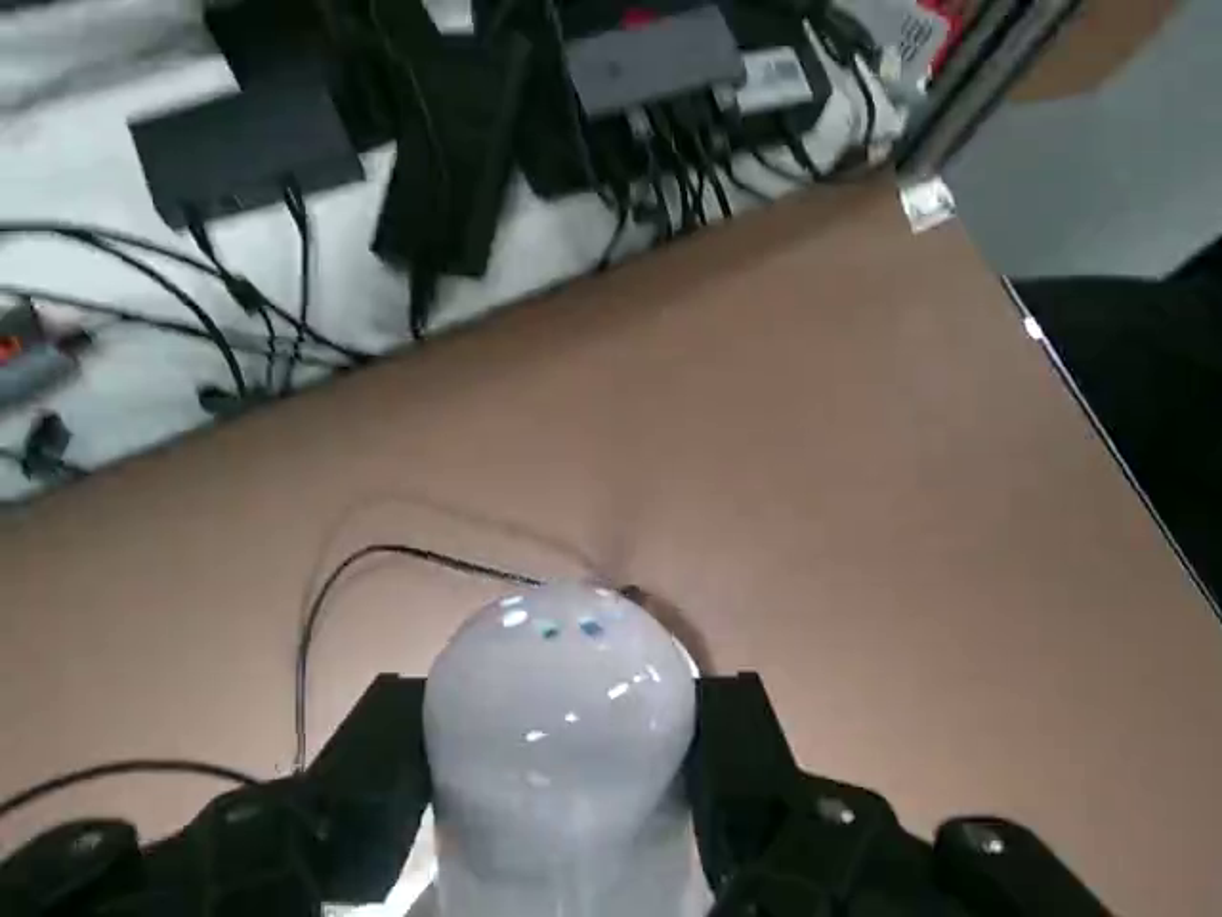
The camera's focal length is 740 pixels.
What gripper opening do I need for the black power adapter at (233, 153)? 0.086 meters
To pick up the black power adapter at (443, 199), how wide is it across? 0.083 meters
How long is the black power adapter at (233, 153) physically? 0.148 meters
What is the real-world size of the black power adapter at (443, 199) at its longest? 0.168 meters
